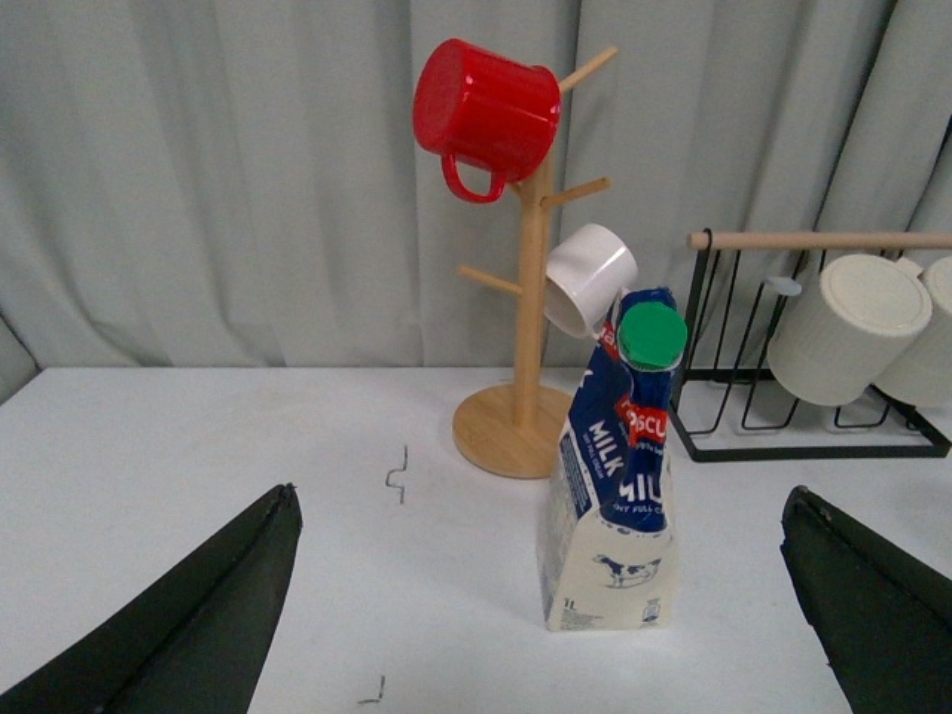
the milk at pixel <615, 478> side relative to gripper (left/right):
right
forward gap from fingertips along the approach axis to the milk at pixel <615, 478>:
15.7 cm
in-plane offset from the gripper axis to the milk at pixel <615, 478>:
6.2 cm right, 13.2 cm down
